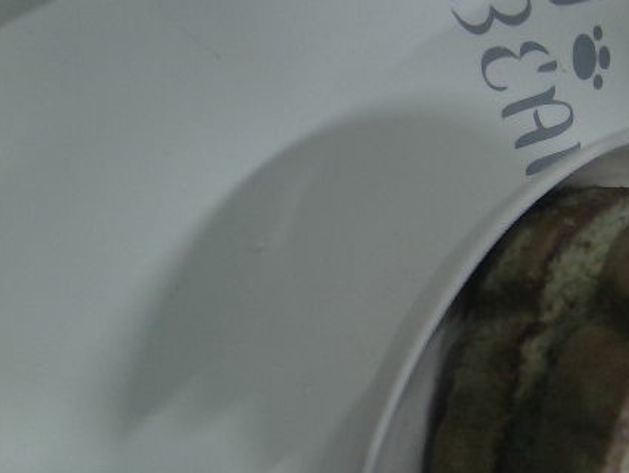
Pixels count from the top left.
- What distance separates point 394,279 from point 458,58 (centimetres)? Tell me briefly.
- 7.0 centimetres
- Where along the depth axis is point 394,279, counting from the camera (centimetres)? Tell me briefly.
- Around 20.3 centimetres.
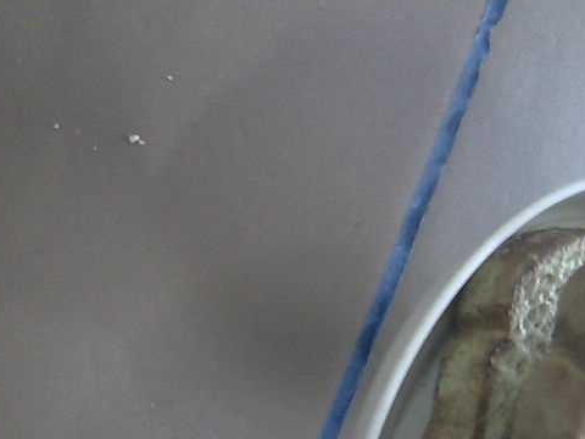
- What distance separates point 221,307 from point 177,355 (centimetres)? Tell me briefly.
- 2.4 centimetres
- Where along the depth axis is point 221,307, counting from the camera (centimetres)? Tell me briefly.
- Around 21.8 centimetres.
